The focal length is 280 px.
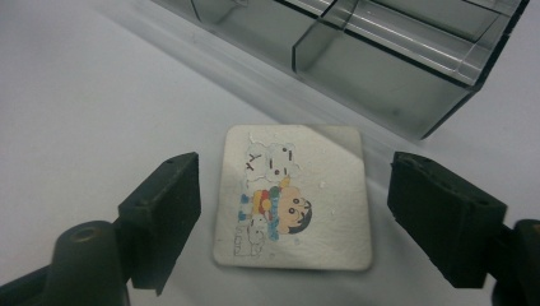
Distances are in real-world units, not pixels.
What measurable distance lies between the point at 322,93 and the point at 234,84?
43mm

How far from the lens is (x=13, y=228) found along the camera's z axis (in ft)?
0.38

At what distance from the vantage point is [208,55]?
146 mm

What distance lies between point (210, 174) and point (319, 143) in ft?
0.16

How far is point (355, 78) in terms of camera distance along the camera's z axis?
0.344ft

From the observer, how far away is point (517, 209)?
0.342ft

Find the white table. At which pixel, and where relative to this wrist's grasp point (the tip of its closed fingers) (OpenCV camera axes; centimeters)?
(77, 109), offset (-10.6, -3.1, 2.6)

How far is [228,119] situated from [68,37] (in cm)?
11.6

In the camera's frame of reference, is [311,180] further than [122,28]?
No

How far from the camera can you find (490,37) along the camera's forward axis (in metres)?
0.11

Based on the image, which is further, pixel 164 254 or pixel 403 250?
pixel 403 250

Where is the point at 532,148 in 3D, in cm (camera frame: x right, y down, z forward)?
(10.9, -0.2, 11.3)

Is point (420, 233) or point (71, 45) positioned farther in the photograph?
point (71, 45)

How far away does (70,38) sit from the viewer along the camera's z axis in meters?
0.16

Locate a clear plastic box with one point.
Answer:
[382, 70]

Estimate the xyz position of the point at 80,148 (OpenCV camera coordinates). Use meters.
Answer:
(-0.088, -0.002, 0.129)

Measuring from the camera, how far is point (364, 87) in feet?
0.35

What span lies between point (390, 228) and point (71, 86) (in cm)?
16.8

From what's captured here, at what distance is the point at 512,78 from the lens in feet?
0.42

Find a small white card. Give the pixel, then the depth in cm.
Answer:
[293,196], 10.7 cm
